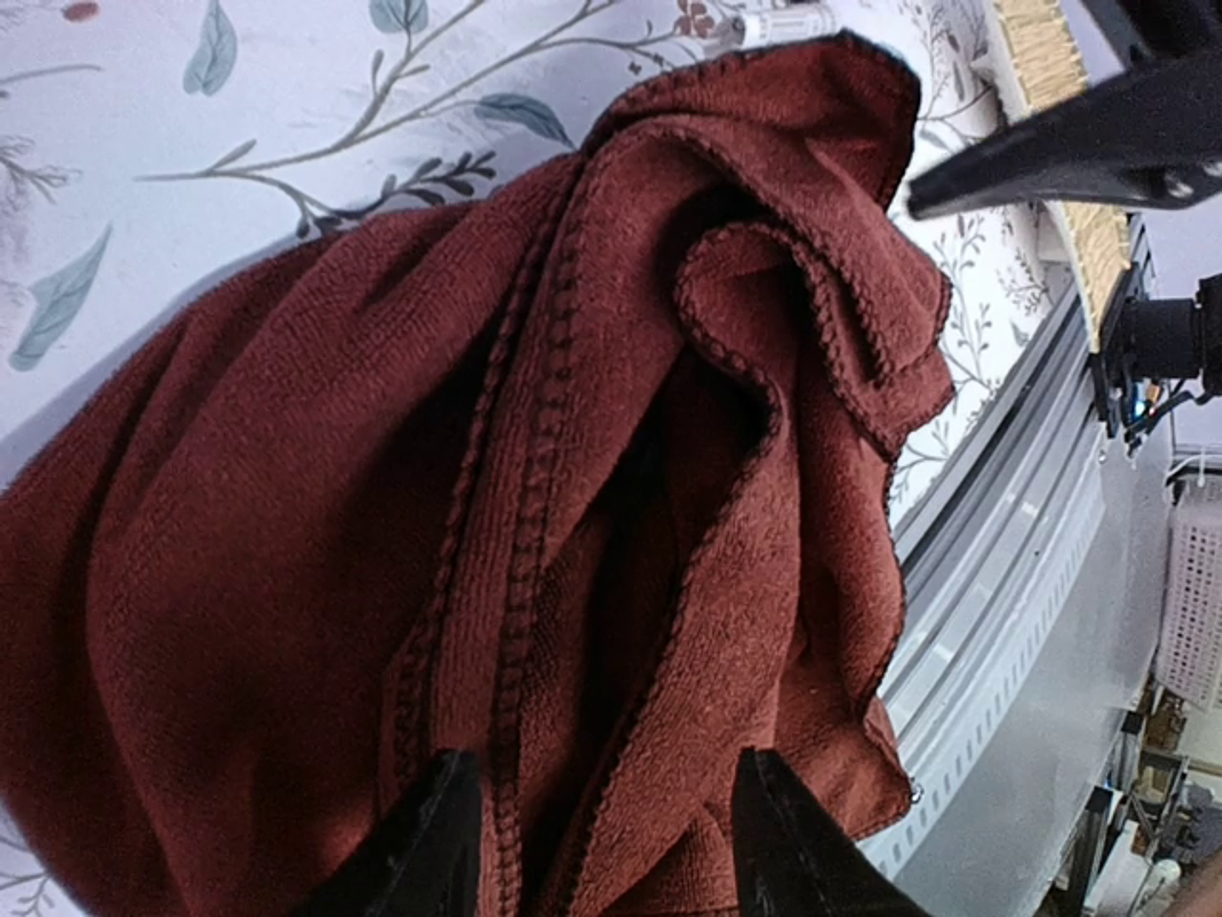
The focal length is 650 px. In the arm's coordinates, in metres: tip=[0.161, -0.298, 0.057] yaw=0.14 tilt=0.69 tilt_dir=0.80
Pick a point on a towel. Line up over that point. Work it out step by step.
Towel: at (506, 478)
Going straight down, the gripper lands at: (531, 718)
Gap right in the image ≈ -0.009 m
Gap up in the image ≈ 0.047 m
Image right, in the arm's axes = (cos(yaw), sin(yaw)) = (cos(0.14), sin(0.14)) = (0.990, 0.140)
Image up, in the arm's axes = (-sin(yaw), cos(yaw)) = (-0.140, 0.990)
Move = gap right · image right + gap up · image up = -0.009 · (0.990, 0.140) + 0.047 · (-0.140, 0.990) = (-0.015, 0.045) m
Target = tip + move = (0.161, -0.298) + (-0.015, 0.045) = (0.146, -0.253) m
Distance to move = √((-0.015)² + 0.045²) = 0.047 m
Lined up before the move (within 0.02 m)? 0.047 ≥ 0.02, so no
